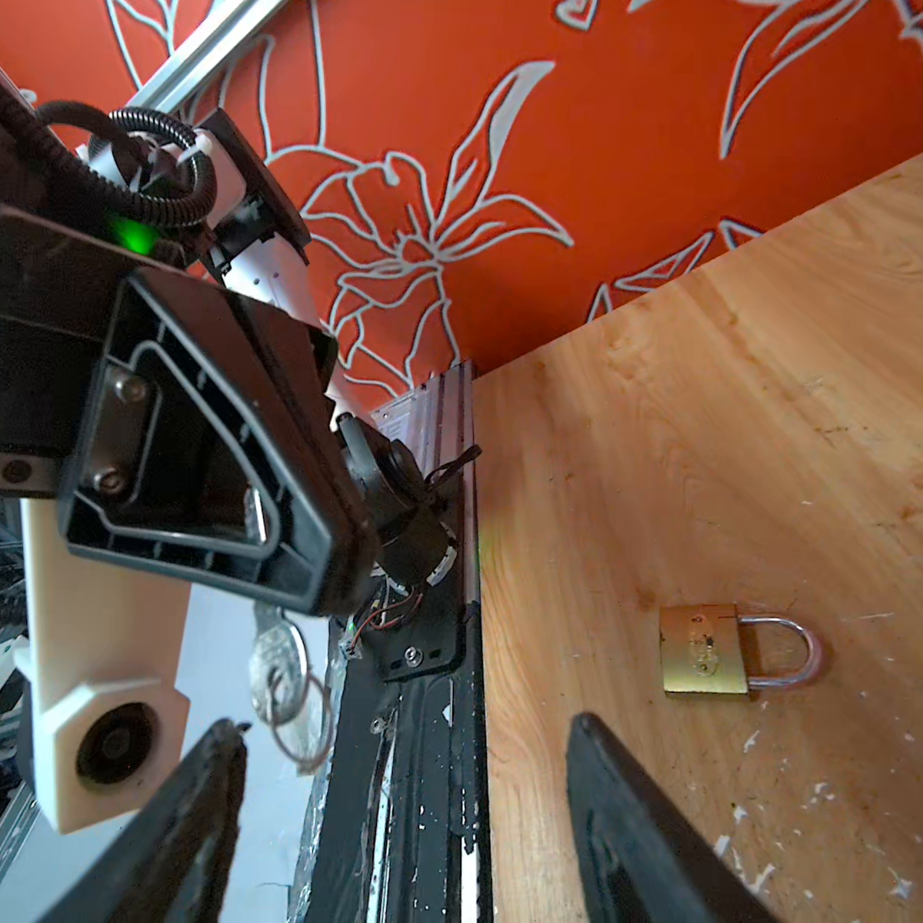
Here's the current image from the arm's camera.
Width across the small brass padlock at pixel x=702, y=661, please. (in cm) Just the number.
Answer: 4
